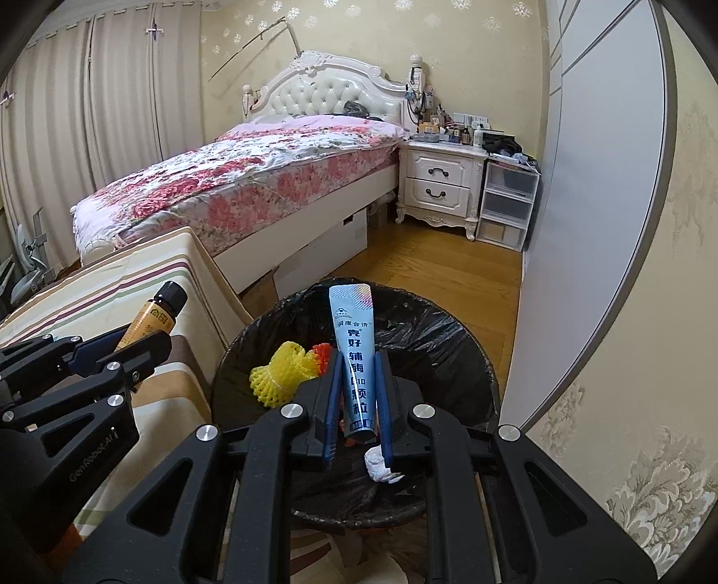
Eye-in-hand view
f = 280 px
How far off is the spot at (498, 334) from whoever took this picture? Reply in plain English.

Around 101.4 cm.

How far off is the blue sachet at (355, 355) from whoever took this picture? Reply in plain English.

Around 12.0 cm.

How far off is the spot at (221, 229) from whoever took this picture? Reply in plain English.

Around 72.7 cm.

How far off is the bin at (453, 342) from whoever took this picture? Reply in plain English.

Around 28.2 cm.

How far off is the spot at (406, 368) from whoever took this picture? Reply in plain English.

Around 30.6 cm.

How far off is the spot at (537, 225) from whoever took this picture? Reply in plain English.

Around 124.6 cm.

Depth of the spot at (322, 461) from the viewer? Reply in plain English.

About 6.4 cm.

